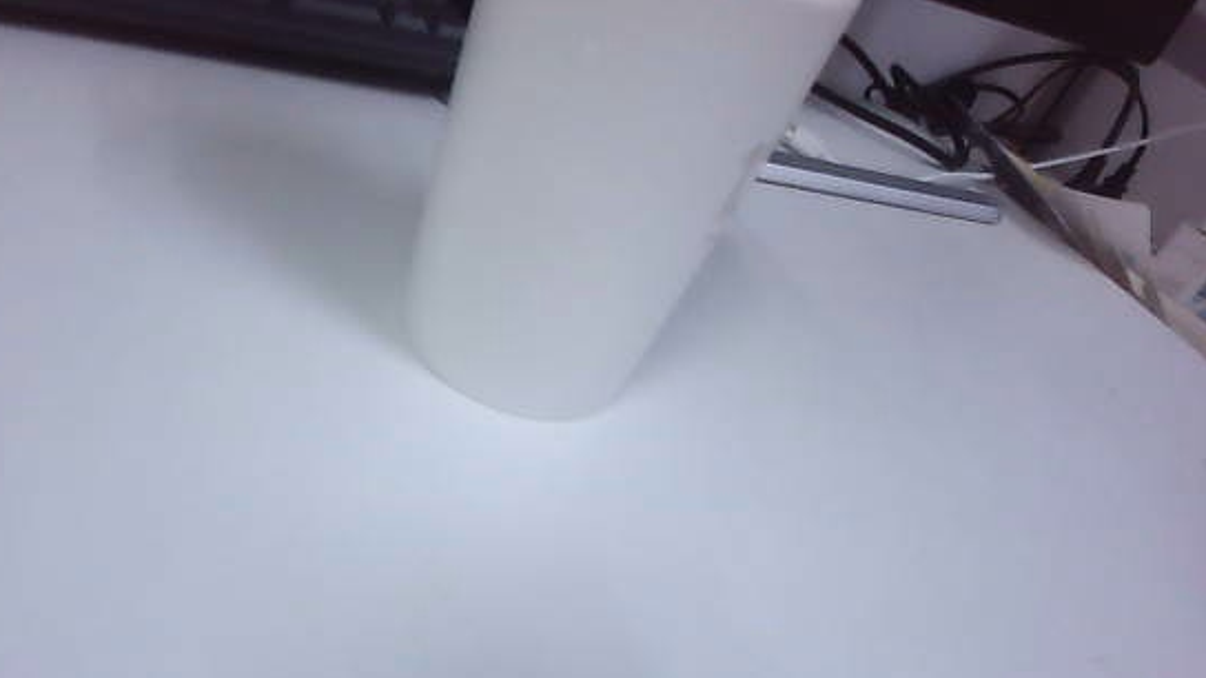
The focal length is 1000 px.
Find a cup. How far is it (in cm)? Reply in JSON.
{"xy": [641, 60], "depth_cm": 21.0}
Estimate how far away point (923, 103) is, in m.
0.64
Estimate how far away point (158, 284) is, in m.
0.27
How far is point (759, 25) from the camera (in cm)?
20.6
